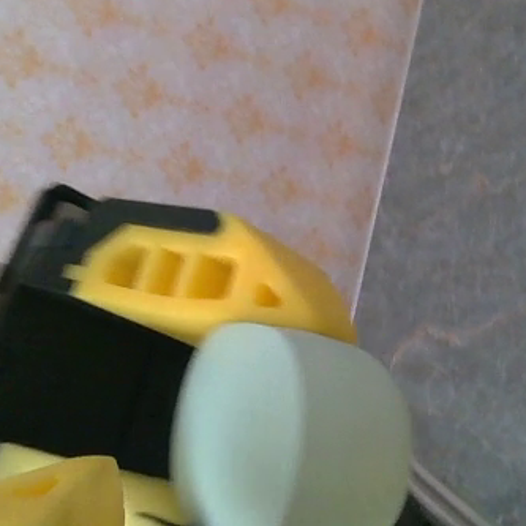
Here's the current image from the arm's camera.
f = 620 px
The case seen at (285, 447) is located 1.1 centimeters from the end effector's fingertips.
